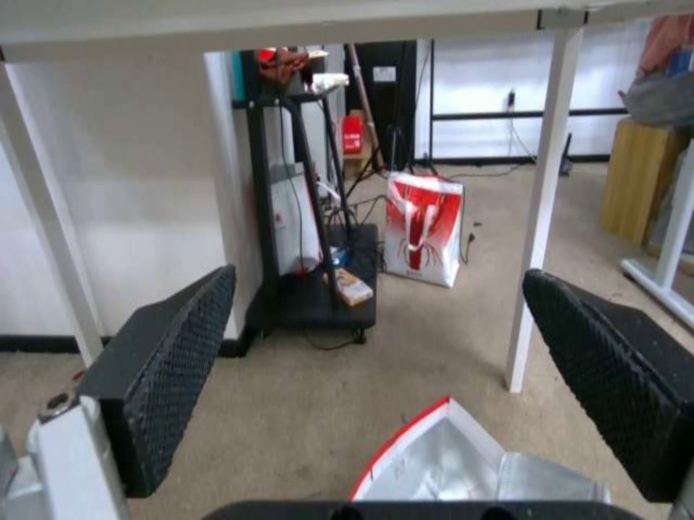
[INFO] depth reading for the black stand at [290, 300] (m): 1.15
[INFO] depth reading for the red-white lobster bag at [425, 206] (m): 1.28
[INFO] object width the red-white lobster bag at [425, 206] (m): 0.27
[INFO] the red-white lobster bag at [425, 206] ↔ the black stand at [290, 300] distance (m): 0.55
